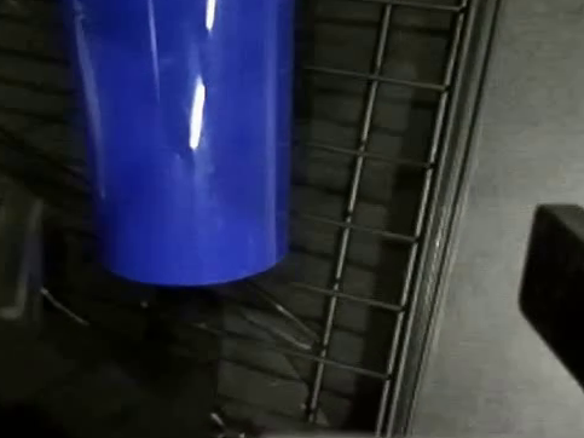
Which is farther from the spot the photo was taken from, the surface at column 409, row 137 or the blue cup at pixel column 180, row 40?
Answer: the surface at column 409, row 137
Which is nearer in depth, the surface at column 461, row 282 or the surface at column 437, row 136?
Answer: the surface at column 437, row 136
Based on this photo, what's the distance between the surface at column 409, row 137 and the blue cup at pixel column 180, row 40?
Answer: 0.106 m
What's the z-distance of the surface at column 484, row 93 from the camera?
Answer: 0.364 m
